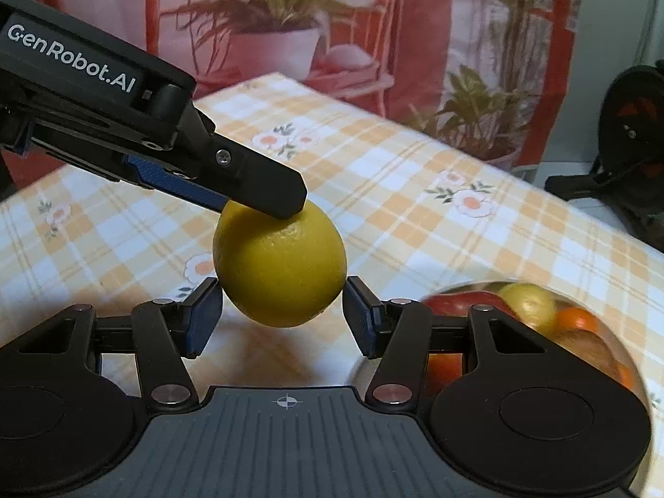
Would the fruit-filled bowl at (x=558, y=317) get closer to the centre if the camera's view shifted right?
yes

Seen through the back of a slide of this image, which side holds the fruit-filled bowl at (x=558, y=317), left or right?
left

